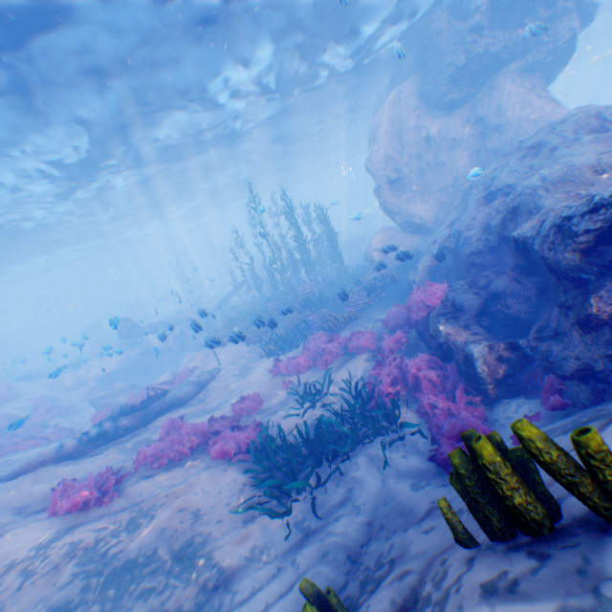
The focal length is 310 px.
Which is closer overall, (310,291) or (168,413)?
(168,413)

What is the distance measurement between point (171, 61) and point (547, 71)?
1734 centimetres

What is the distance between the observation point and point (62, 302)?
189ft

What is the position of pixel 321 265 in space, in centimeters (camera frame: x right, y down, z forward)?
(115, -296, 2227)

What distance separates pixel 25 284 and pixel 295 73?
199ft

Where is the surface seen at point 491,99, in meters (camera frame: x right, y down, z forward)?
(8.99, -9.96, 14.79)

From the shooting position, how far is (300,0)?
37.1 feet

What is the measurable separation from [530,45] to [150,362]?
3116 cm

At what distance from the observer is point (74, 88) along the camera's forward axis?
1157 cm

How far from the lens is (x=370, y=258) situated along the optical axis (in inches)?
717

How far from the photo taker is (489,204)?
10.8 m

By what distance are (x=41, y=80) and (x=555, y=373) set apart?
17.1m

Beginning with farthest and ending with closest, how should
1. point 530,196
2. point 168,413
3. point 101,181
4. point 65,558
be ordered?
point 101,181 → point 168,413 → point 530,196 → point 65,558

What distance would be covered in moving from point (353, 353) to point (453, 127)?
13580 mm

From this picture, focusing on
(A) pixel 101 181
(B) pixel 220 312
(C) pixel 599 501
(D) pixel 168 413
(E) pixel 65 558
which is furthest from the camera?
(B) pixel 220 312

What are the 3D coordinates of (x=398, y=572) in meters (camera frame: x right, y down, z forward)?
(1.01, 2.93, 3.37)

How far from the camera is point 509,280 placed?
736cm

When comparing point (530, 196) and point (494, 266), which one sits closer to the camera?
point (530, 196)

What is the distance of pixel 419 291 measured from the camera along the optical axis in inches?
356

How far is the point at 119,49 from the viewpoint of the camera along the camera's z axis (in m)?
10.5

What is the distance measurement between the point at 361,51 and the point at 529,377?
18329 millimetres

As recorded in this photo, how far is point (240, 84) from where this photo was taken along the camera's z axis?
15414 mm

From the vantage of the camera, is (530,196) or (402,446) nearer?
(402,446)
